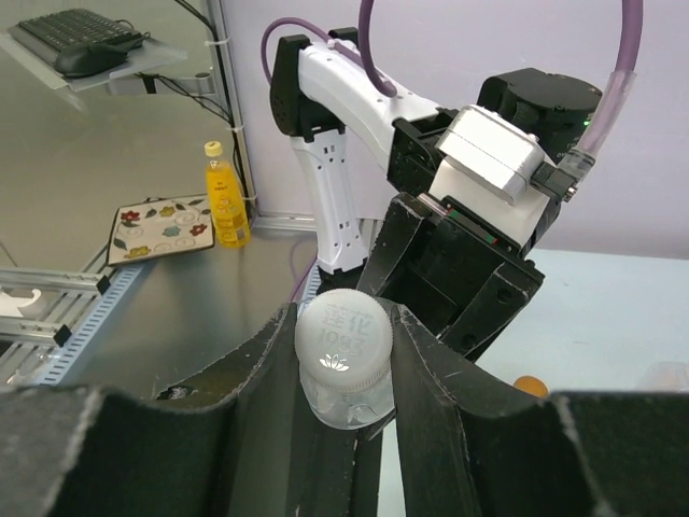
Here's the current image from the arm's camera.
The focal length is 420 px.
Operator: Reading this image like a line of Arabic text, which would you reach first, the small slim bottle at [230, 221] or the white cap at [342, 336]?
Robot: The white cap.
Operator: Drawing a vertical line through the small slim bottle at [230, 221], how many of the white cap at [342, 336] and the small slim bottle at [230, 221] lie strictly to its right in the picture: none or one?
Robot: One.
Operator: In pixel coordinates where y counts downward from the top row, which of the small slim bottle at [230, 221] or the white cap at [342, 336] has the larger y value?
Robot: The white cap.
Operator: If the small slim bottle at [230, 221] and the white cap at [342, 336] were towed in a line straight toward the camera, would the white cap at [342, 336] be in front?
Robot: Yes.
